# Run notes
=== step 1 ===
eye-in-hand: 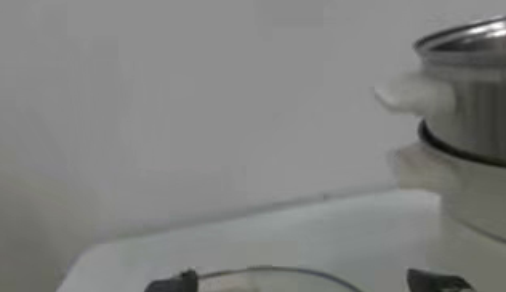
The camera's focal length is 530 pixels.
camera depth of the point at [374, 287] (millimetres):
493
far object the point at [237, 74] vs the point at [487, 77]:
point at [237, 74]
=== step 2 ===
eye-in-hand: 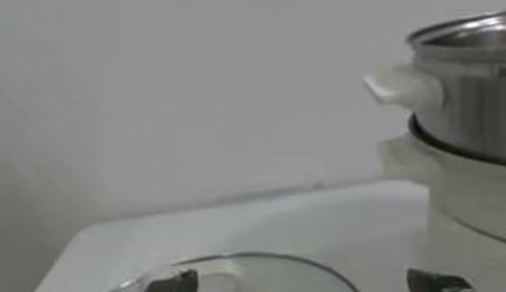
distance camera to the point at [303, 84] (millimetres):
708
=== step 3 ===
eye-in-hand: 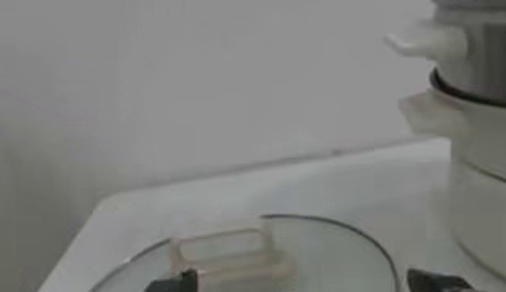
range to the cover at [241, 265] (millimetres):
446
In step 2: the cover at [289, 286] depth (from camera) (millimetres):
507
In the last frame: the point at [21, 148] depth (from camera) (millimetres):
770
